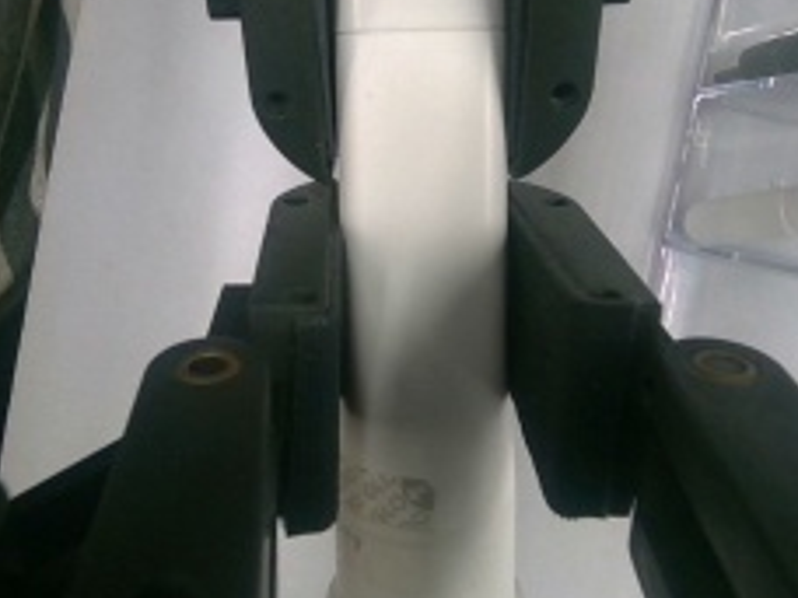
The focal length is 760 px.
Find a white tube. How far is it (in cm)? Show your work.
Pixel: (425, 526)
Endpoints: (351, 269), (502, 269)
Size in the image = 502 - 351 = 151 px
Real size ≈ 1.5 cm
Distance from the camera = focal length * real size / size in the image = 760 * 1.5 / 151 = 7.5 cm
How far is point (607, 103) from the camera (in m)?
0.207
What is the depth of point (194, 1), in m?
0.197
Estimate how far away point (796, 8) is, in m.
0.209
